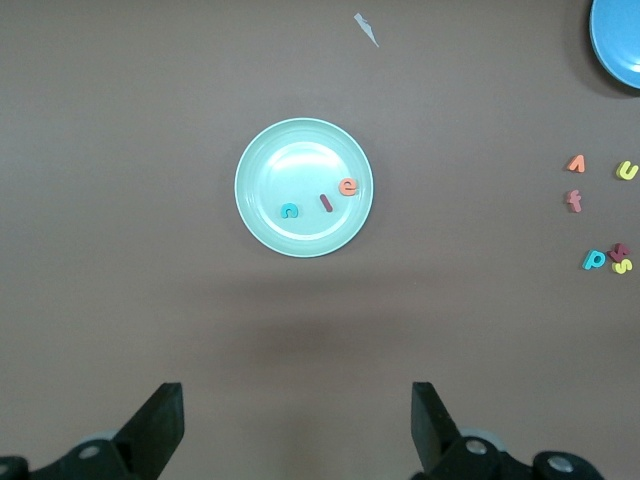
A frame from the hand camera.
> How far does the plate at (292,202) sit from the gripper fingertips? Round it.
43 cm from the fingertips.
